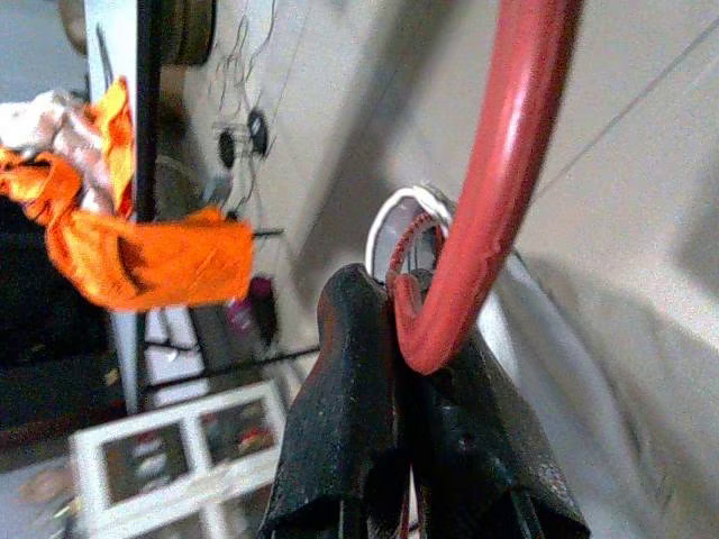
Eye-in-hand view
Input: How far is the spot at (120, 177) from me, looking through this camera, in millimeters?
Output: 694 millimeters
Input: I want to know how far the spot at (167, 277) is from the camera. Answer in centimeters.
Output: 78.9 centimeters
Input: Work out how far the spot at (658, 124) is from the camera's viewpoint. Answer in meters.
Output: 0.641 meters
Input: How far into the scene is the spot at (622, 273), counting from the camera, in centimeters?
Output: 71.3 centimeters
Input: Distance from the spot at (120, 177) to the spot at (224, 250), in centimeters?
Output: 20.1 centimeters
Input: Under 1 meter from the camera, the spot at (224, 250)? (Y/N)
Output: Y
